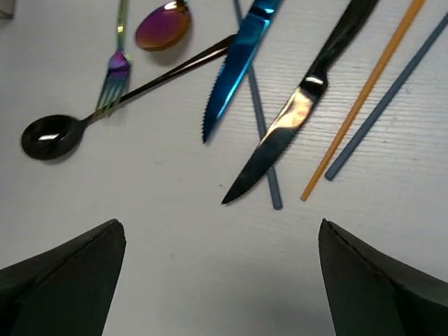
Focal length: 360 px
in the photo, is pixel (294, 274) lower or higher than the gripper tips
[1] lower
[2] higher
[1]

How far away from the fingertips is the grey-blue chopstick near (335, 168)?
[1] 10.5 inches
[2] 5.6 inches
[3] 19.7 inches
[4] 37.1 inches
[2]

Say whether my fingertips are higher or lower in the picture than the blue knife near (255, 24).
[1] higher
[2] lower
[2]

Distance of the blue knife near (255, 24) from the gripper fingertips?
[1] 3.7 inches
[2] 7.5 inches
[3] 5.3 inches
[2]

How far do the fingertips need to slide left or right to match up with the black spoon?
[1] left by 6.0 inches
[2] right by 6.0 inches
[1]

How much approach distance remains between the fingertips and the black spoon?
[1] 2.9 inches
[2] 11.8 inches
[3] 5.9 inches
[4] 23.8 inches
[3]

